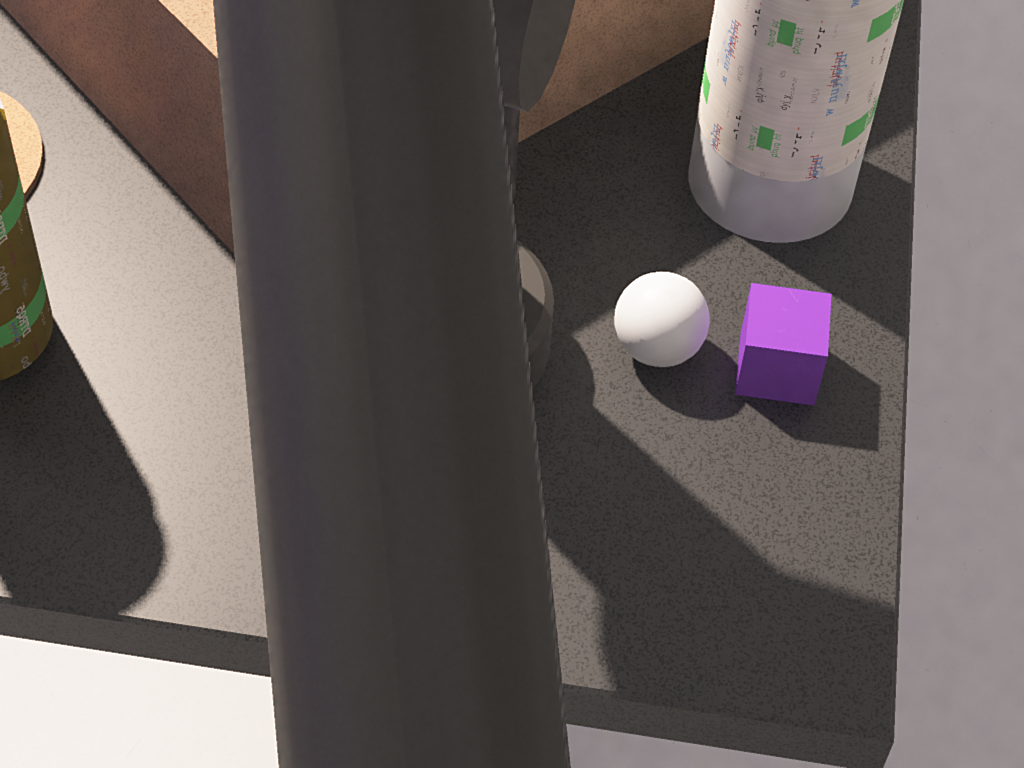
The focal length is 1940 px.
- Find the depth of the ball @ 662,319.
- 79.5 centimetres.
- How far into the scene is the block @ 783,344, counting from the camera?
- 79.2 centimetres.
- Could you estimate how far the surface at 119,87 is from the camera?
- 86.7 centimetres.
